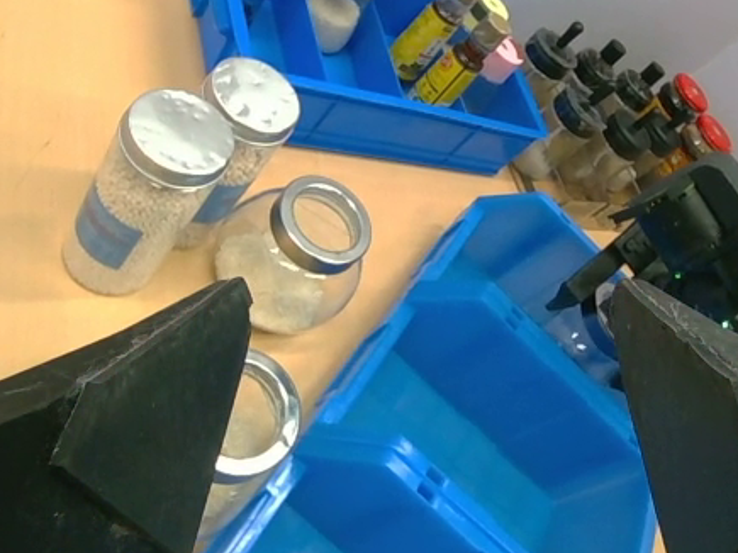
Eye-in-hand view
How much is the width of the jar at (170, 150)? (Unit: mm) 56 mm
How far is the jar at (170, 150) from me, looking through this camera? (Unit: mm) The depth is 342 mm.
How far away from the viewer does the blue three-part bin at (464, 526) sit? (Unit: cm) That's 37.7 cm.
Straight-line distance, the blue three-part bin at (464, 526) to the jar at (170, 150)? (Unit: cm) Looks like 26.3 cm.
